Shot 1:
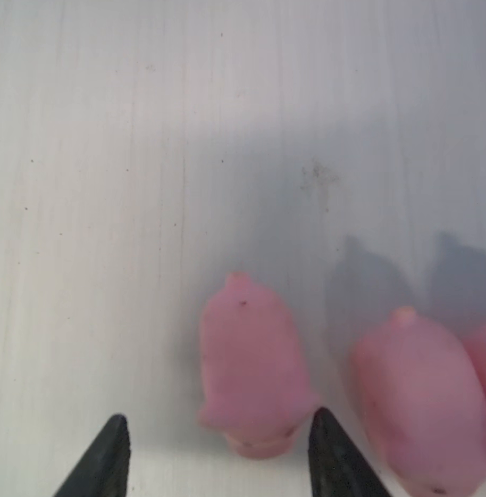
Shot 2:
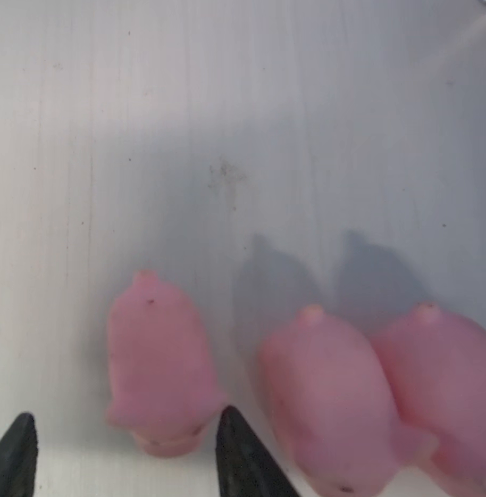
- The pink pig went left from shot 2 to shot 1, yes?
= no
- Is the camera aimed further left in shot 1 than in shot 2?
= yes
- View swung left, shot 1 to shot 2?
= no
